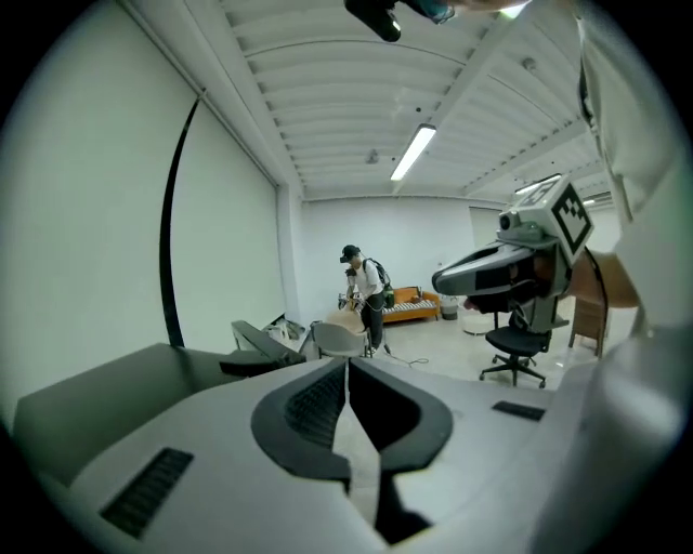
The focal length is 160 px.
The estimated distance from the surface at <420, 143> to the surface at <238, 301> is 100 inches.
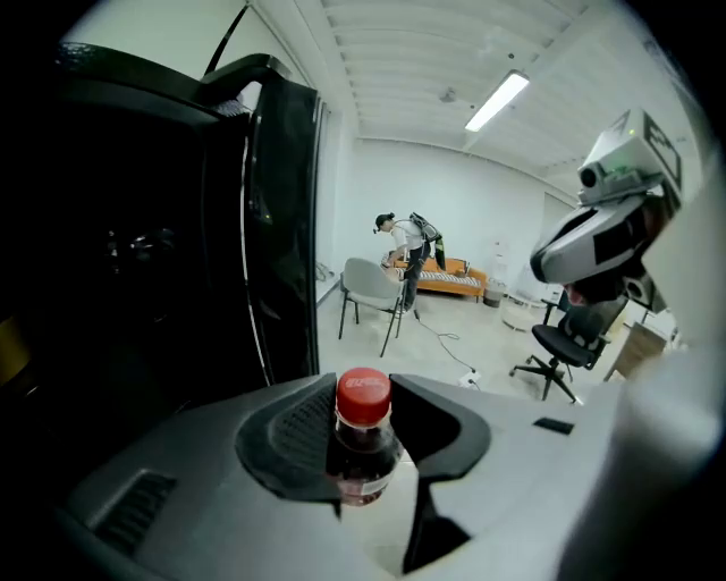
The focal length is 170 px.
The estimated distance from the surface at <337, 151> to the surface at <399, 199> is 57 inches.
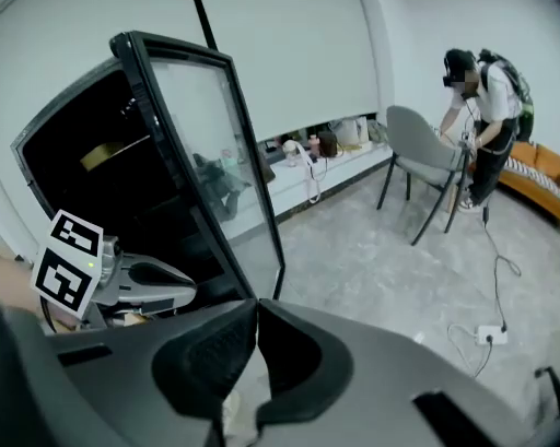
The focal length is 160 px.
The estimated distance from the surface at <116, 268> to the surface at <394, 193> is 74 inches.
